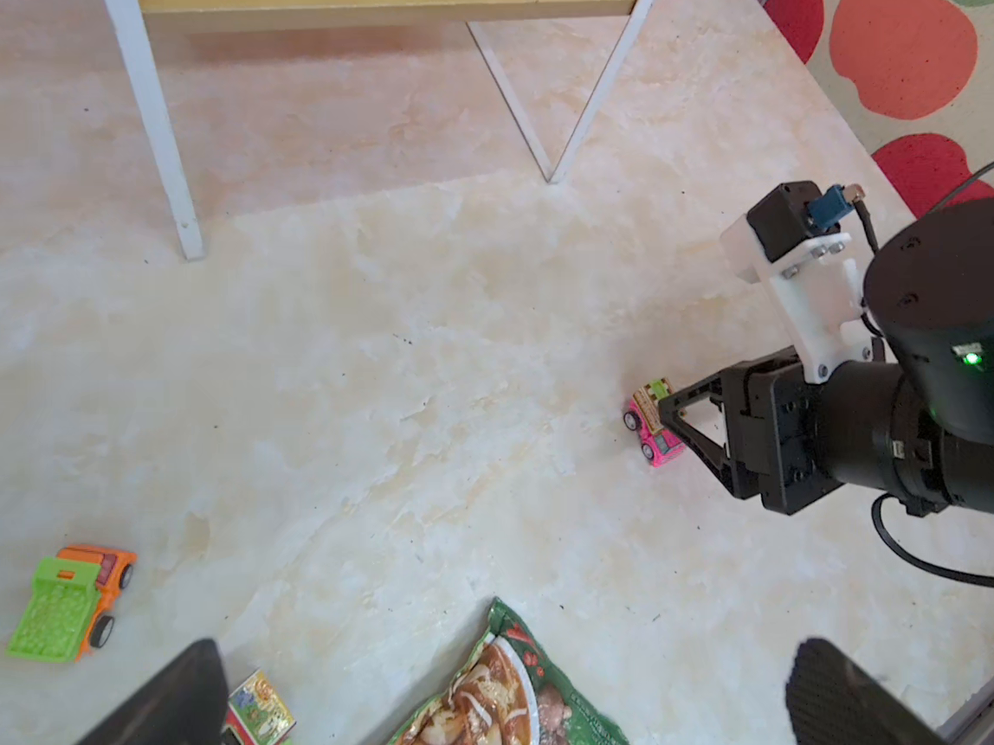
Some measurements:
If the camera rolled a half turn around its lens axis, which side of the image would the green-and-orange dump truck at pixel x=75, y=605 be on, right or left?
a) right
b) left
Answer: a) right
To touch the small green truck at pixel x=254, y=743 and then the green-and-orange dump truck at pixel x=75, y=605, should the gripper travel to the right or left?
a) left
b) right
Answer: a) left
